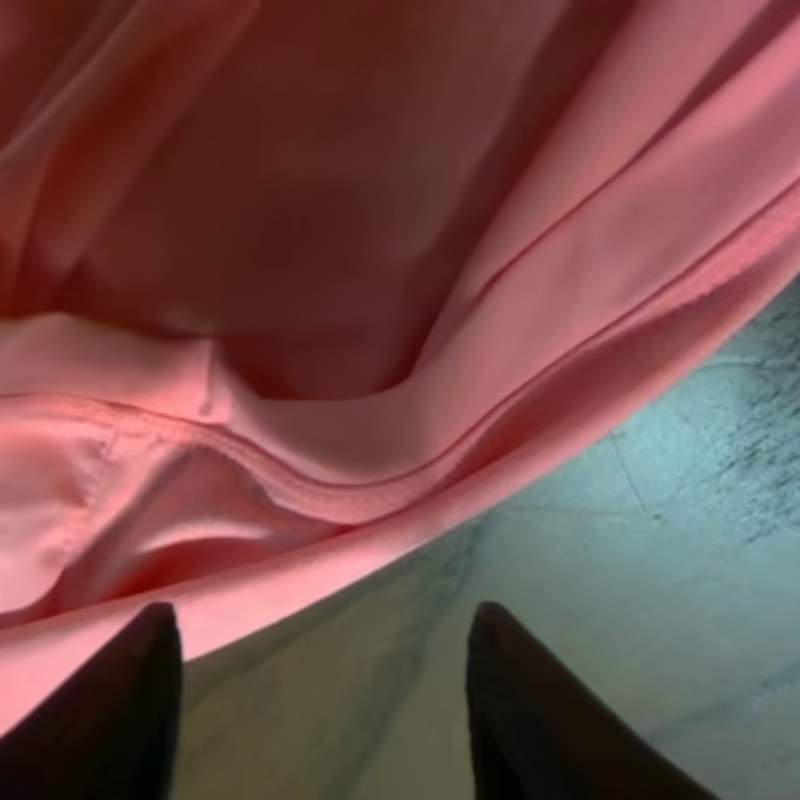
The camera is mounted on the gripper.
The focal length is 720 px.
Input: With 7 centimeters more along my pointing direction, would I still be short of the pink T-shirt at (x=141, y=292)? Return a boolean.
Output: false
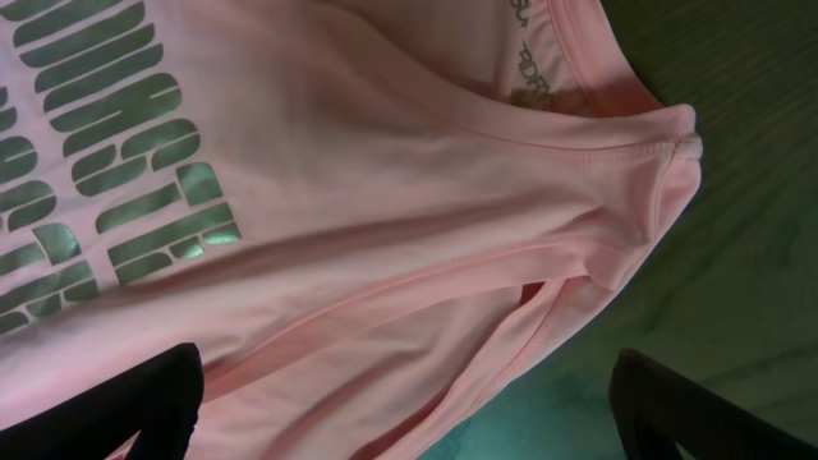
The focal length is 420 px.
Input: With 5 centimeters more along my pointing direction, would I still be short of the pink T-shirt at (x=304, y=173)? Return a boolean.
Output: true
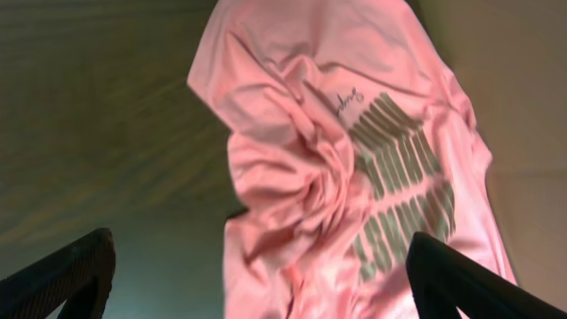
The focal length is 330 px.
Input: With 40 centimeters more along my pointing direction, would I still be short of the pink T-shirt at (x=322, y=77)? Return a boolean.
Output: false
